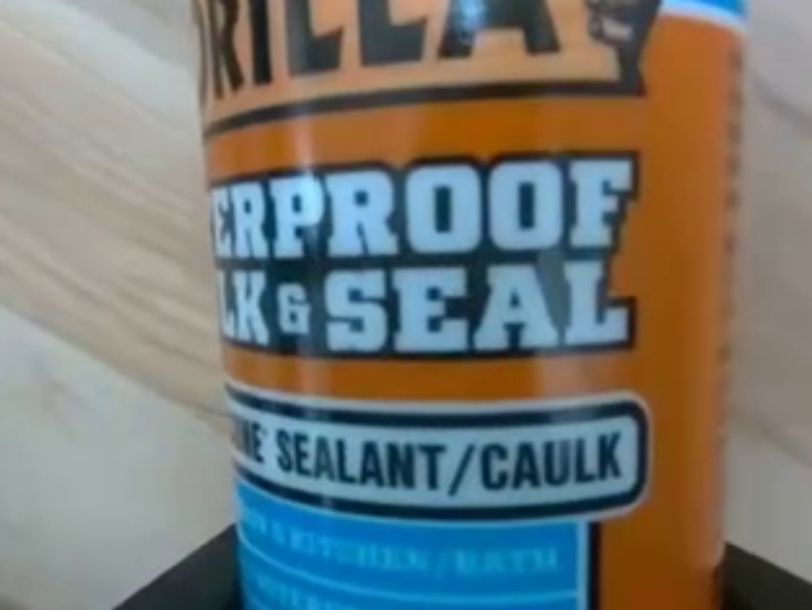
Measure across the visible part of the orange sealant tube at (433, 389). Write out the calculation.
Real size ≈ 3.8 cm
Edge pixels: (226, 389), (719, 389)
Size in the image = 719 - 226 = 493 px
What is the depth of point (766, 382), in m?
0.119
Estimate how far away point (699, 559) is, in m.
0.065
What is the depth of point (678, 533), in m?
0.062
